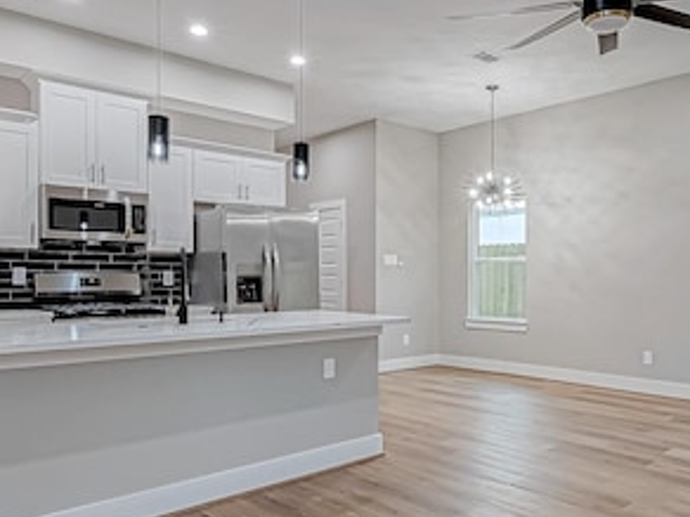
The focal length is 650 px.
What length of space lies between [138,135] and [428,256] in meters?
3.83

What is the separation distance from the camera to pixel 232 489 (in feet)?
11.6

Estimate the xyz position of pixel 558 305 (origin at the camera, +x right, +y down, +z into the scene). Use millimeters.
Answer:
(2376, 520, 6825)

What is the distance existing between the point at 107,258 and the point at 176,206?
2.44ft

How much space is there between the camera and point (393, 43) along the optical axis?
5.28m

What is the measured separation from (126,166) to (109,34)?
1027 mm

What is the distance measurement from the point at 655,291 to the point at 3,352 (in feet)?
17.5

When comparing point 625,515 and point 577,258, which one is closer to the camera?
point 625,515

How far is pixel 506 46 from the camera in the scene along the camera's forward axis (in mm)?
5175

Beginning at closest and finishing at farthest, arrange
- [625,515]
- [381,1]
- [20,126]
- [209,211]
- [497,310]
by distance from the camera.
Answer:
[625,515]
[381,1]
[20,126]
[209,211]
[497,310]

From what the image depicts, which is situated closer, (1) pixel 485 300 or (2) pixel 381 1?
(2) pixel 381 1

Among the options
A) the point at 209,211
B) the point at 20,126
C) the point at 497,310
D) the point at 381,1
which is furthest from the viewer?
the point at 497,310

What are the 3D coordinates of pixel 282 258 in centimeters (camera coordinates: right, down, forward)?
(-54, 1, 643)

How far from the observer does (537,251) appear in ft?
23.2

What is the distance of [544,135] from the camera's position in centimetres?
703

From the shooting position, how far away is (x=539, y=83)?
6166mm

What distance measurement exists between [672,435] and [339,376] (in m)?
2.49

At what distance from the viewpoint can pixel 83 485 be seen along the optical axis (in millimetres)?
3126

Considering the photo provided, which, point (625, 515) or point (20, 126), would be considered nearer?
point (625, 515)

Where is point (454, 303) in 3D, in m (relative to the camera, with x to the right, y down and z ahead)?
(1.44, 0.57, 8.07)

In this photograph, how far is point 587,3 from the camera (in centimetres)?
318

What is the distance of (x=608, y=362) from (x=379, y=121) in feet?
12.4

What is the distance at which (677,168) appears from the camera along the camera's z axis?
574 cm
